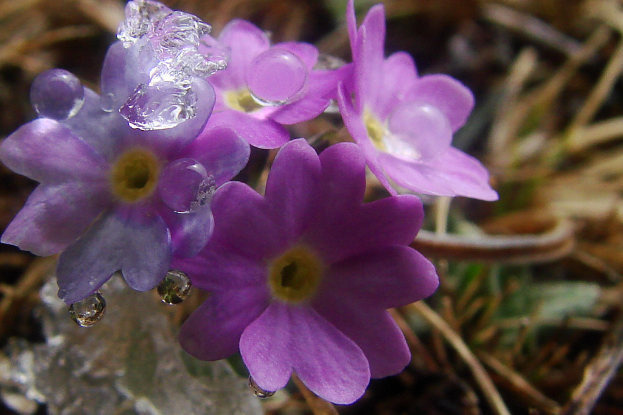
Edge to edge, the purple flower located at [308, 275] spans 1.6cm.
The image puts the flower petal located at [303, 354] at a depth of 5.3cm.
